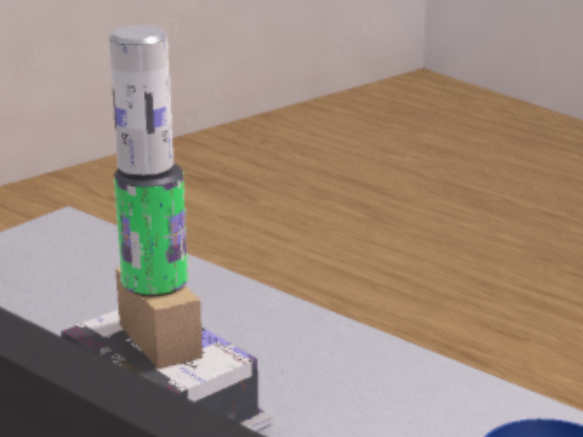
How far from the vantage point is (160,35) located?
49.36 inches

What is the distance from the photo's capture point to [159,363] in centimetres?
133.6

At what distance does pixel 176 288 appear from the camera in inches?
52.73

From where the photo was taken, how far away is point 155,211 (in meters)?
1.30

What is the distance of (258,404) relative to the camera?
4.530 ft
